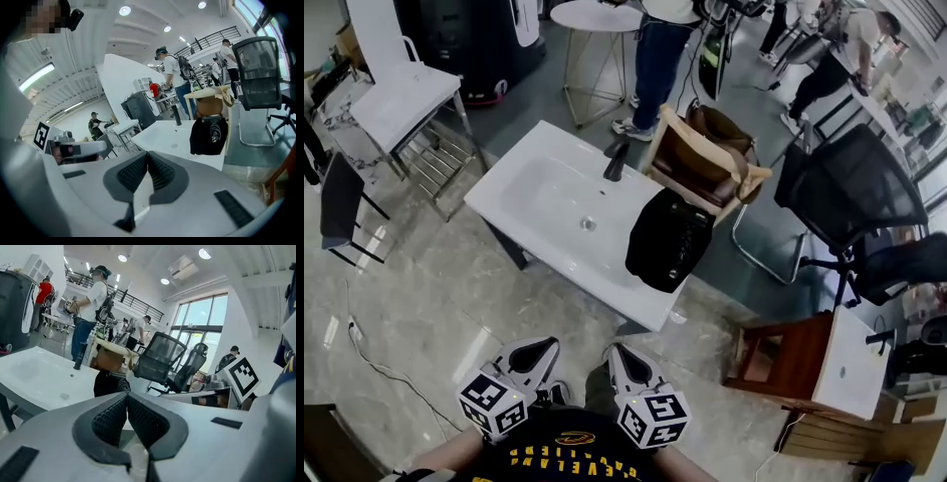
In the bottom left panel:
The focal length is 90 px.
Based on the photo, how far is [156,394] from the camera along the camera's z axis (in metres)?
1.903

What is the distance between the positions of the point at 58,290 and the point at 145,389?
4.621 m

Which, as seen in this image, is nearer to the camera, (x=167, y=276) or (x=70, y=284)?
(x=70, y=284)

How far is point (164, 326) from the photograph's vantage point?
20.071 ft

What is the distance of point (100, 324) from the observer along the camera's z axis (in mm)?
1037

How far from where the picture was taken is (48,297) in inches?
43.35

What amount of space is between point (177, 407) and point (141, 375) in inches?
42.32

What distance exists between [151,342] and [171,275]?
559.1cm

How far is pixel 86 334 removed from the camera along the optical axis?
38.04 inches

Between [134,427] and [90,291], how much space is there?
1.258 metres

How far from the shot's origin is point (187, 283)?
421.0 centimetres

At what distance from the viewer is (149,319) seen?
2406mm

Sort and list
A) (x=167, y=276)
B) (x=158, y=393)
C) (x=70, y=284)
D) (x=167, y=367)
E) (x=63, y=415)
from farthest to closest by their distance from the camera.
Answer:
1. (x=167, y=276)
2. (x=70, y=284)
3. (x=158, y=393)
4. (x=167, y=367)
5. (x=63, y=415)

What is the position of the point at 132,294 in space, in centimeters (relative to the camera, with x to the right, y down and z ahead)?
(-81.9, -427.6, 492.0)

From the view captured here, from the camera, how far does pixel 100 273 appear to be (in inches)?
30.64

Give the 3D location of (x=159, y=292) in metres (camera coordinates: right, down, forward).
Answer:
(0.952, -4.612, 5.278)

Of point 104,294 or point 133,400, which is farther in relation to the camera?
point 104,294

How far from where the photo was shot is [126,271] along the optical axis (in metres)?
3.831

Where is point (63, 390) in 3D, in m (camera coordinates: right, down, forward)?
(-0.398, 0.149, 0.343)

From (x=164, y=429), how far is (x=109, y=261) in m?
6.645

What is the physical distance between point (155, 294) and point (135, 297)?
1.397m

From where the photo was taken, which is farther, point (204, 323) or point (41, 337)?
point (204, 323)

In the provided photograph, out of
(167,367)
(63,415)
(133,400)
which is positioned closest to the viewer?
(63,415)
